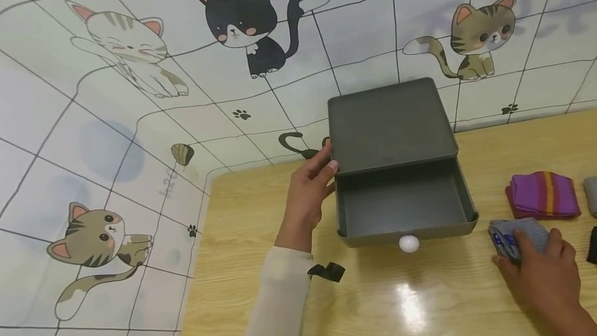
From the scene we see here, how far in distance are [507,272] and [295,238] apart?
0.362 m

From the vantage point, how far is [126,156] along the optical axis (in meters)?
0.604

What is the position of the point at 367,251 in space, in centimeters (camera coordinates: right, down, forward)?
(14.2, 19.1, 59.6)

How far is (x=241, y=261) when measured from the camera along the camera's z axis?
0.675m

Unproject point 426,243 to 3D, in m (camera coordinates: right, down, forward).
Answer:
(0.253, 0.165, 0.564)

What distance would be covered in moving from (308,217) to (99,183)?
0.360 meters

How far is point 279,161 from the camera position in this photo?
81.1cm

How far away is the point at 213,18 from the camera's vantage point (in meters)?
0.479

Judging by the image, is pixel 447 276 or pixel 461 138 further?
pixel 461 138

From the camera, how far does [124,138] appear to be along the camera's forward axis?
0.609m

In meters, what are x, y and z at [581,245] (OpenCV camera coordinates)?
(0.501, 0.150, 0.474)

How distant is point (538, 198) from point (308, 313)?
495 millimetres

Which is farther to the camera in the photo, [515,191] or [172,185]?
[172,185]

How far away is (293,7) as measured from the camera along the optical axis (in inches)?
18.20

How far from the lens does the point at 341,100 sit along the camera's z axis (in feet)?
1.899

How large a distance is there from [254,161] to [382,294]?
484 mm

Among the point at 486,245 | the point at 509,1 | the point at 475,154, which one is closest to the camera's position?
the point at 509,1

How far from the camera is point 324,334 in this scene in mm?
531

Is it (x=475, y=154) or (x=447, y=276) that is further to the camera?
(x=475, y=154)

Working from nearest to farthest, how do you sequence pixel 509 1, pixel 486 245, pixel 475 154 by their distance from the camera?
pixel 509 1, pixel 486 245, pixel 475 154

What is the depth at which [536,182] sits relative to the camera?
528 millimetres

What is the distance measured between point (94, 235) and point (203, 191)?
0.311 meters

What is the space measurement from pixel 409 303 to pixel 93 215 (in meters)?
0.555
